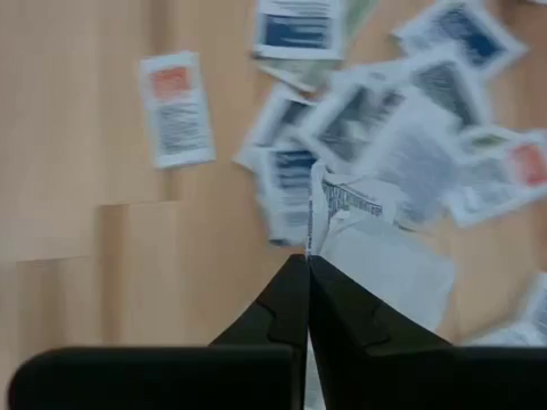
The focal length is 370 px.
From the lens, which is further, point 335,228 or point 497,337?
point 497,337

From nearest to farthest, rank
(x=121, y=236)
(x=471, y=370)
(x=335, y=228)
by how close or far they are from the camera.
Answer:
(x=471, y=370), (x=335, y=228), (x=121, y=236)

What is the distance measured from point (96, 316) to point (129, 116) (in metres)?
0.11

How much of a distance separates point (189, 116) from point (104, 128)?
48 mm

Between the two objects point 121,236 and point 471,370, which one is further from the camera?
point 121,236

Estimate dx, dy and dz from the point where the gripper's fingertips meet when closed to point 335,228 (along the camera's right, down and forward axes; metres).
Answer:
(0.012, -0.010, 0.024)

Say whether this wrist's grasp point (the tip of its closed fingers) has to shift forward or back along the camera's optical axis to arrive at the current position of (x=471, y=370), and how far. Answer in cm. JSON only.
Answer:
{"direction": "back", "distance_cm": 7.4}

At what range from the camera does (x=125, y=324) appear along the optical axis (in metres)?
0.19

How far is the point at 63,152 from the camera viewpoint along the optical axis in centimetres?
20.2

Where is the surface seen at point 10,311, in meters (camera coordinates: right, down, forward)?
(-0.138, 0.056, 0.192)

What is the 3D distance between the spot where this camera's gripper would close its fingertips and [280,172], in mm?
77

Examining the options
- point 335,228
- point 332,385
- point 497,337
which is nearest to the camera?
point 332,385

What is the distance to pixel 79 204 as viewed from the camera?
0.647 ft

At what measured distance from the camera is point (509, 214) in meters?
0.18

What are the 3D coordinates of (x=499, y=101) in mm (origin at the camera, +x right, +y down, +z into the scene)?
(116, -53, 189)

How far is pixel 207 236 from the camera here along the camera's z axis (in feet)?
0.62

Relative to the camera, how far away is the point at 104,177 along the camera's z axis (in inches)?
7.81

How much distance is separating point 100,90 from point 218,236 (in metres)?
0.11

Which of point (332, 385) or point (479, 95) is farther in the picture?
point (479, 95)

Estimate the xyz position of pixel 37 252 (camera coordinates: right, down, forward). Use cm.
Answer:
(-12.6, 2.5, 19.6)

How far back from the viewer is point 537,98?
0.19m

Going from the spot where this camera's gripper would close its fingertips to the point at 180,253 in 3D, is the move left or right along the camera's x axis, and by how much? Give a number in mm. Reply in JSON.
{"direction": "left", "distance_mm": 58}

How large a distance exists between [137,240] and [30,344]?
0.253 ft

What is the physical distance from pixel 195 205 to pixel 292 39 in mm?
103

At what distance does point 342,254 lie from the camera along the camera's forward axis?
0.432 ft

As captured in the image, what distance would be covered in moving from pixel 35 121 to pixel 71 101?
23mm

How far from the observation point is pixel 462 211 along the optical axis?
18.2 centimetres
